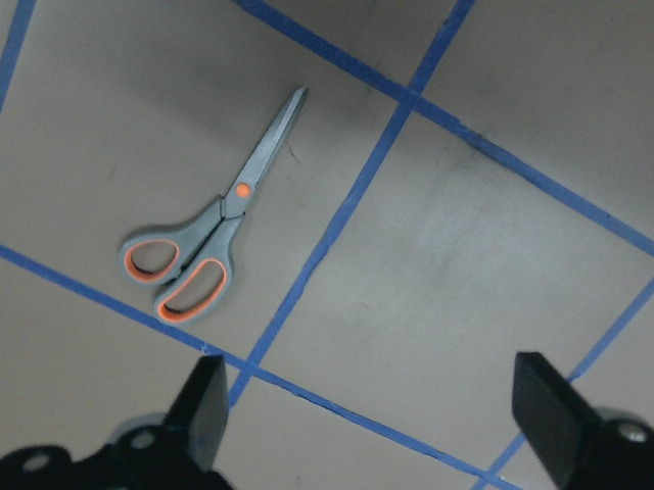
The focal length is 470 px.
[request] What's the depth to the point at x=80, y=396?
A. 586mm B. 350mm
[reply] B.
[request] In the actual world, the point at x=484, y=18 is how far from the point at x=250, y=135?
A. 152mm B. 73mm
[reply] A.
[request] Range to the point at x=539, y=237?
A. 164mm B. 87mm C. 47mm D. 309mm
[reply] D.
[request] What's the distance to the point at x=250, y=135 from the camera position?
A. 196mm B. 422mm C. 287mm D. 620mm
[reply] C.
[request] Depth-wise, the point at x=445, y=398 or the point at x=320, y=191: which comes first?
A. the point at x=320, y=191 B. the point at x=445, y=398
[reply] A.
